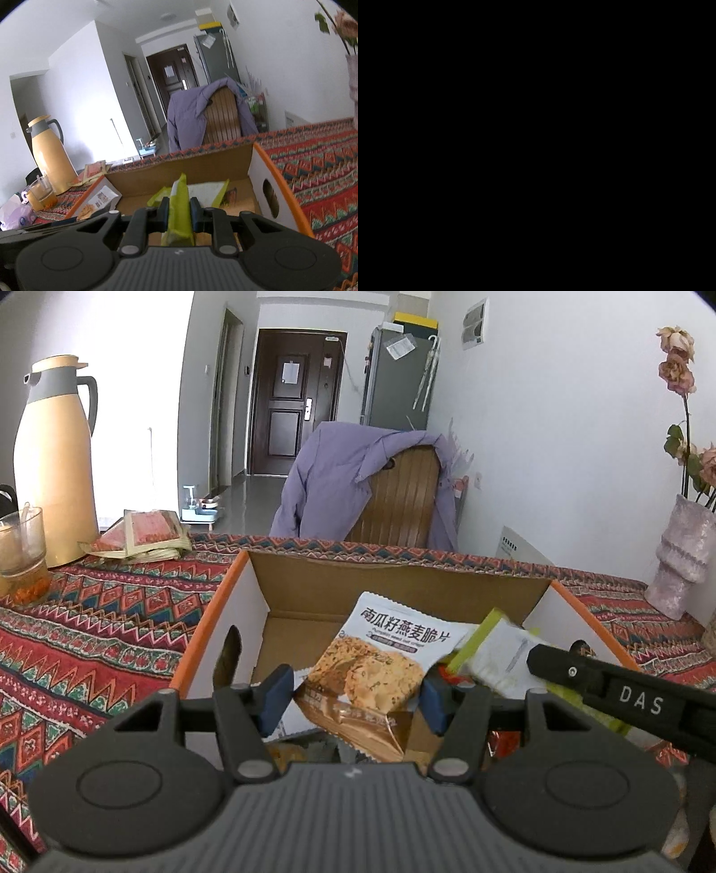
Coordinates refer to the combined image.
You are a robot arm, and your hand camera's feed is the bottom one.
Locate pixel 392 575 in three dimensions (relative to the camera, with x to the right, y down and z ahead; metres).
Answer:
(0.037, -0.013, 0.317)

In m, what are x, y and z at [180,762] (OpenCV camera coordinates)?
(-0.036, 0.036, 0.055)

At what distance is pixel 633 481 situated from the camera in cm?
67.6

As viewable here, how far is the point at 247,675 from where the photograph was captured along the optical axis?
244 millimetres

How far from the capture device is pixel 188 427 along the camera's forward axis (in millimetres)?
2259

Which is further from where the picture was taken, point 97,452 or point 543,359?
point 97,452

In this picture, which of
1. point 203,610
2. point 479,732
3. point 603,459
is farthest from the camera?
point 603,459

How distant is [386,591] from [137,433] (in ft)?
8.87

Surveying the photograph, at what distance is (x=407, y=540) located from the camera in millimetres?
1092

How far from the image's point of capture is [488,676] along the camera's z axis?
0.19 meters

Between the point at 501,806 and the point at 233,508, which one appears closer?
the point at 501,806

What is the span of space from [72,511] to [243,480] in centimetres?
393.2

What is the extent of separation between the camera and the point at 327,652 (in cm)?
15.5

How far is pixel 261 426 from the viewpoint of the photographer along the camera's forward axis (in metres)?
4.05

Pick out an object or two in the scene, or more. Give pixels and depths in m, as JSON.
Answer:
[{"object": "white-and-brown oat-crisp snack packet", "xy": [381, 663], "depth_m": 0.146}, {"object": "orange-rimmed cardboard box", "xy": [215, 614], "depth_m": 0.208}, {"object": "wooden chair", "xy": [394, 492], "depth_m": 1.031}]

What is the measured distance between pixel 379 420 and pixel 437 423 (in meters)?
0.54

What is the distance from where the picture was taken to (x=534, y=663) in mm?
174

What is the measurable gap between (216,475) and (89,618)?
3581mm
